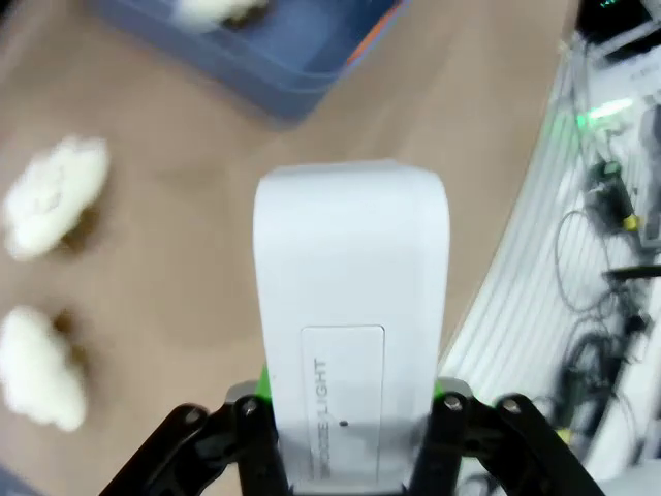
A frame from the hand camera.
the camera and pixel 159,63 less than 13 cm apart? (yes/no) No.
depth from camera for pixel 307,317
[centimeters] Its depth is about 8.6 cm.
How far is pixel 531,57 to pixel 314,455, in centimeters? The distance is about 55.3 cm.
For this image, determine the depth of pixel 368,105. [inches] 13.9 in or so.
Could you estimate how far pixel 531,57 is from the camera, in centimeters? About 42.7 cm.
